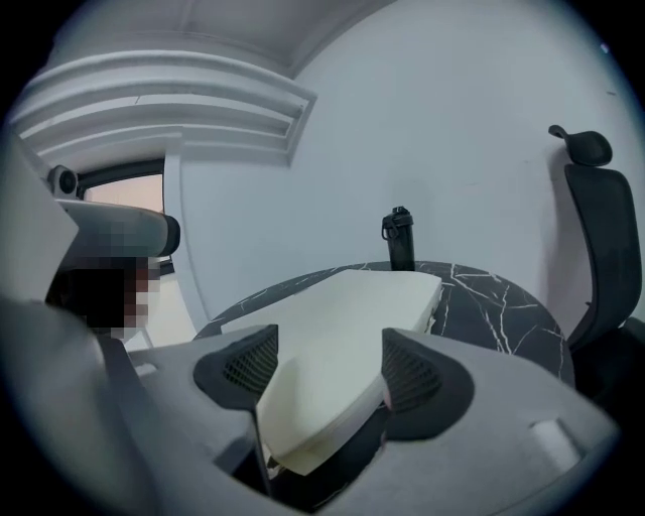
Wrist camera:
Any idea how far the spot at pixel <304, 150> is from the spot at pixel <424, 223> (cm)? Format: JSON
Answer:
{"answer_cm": 112.2}
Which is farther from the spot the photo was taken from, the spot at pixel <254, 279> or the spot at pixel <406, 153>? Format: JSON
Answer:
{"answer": "spot at pixel <254, 279>"}
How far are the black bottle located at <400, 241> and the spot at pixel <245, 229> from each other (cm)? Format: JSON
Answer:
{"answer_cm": 110.8}
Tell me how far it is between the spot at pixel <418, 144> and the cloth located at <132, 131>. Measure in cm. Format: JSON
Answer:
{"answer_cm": null}
